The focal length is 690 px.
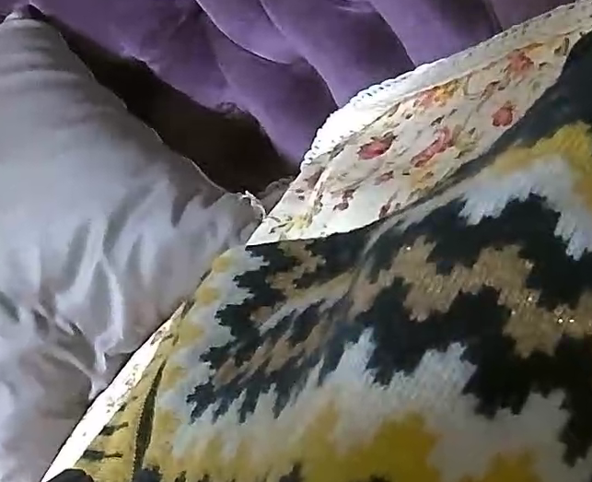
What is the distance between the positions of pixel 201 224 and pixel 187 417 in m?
0.326

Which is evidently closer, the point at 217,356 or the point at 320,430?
the point at 320,430

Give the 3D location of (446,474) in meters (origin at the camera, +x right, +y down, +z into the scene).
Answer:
(0.023, 0.035, 0.097)

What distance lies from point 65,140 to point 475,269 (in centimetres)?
48.2

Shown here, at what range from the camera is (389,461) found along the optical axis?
101mm

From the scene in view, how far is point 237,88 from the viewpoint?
1.912 ft

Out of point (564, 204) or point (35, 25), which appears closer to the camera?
point (564, 204)

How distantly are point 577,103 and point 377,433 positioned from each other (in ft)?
0.262

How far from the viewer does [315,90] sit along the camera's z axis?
1.760 feet

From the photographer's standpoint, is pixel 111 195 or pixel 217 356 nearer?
pixel 217 356

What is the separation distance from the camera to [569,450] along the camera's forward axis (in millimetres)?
98

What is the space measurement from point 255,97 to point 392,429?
500 millimetres

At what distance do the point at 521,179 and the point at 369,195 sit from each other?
0.217m

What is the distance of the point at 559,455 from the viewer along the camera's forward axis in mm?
98

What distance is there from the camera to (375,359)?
4.48 inches

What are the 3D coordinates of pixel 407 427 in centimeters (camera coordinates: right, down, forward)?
(1.7, 2.9, 10.3)

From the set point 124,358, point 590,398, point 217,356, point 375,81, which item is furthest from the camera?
point 124,358

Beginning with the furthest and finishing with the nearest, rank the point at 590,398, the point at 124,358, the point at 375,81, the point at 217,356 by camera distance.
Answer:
1. the point at 124,358
2. the point at 375,81
3. the point at 217,356
4. the point at 590,398

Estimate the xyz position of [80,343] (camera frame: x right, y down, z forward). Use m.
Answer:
(-0.176, 0.080, 0.536)

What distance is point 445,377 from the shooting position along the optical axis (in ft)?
0.342

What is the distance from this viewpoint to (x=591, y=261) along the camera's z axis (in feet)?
0.358

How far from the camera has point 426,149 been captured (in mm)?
325
